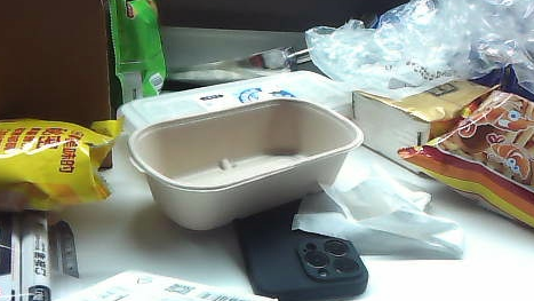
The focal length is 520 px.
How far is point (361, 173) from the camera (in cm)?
47.6
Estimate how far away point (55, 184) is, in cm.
33.1
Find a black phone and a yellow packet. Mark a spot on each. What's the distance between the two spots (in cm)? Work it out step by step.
Black phone: at (299, 263), depth ≈ 35.5 cm
Yellow packet: at (0, 164), depth ≈ 33.0 cm
Difference across the image ≈ 20.3 cm
Depth difference = 35.5 − 33.0 = 2.5 cm
Total distance = √(difference across the image² + depth difference²) = √(20.3² + 2.5²) = 20.5 cm
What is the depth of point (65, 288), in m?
0.331
